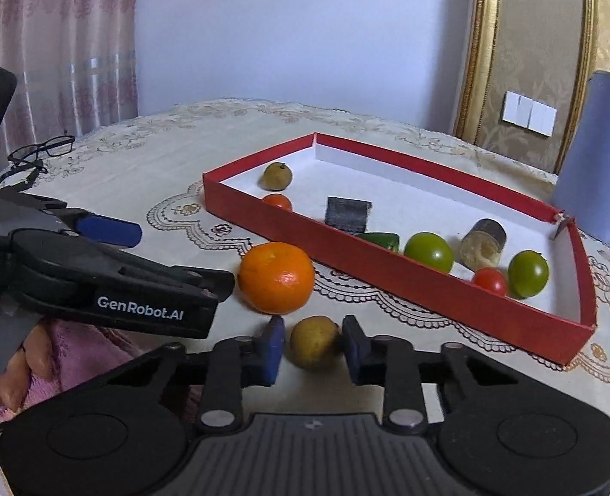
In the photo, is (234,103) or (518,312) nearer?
(518,312)

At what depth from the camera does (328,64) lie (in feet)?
2.869

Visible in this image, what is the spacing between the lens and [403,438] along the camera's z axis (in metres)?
0.050

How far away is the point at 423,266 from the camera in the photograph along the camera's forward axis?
17.1 centimetres

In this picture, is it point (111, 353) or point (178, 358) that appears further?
point (111, 353)

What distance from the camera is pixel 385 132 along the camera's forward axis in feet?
1.805

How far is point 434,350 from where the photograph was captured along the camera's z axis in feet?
0.533

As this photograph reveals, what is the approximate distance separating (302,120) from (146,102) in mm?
912

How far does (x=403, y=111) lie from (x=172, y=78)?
845 millimetres

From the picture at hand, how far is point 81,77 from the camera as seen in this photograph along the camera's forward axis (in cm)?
83.2

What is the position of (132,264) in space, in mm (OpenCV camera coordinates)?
(-70, 7, 118)

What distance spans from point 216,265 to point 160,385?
0.149 metres

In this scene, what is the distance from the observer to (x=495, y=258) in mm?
208

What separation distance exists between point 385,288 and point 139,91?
1333mm

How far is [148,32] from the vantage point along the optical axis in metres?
0.939

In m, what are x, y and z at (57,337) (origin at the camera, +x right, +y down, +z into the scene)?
(-0.136, 0.049, 0.133)

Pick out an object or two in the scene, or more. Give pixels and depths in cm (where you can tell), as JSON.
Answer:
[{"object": "blue kettle", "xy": [608, 162]}, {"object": "red tray", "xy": [402, 276], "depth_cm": 18.4}, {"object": "small brown fruit", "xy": [315, 342], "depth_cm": 13.9}]
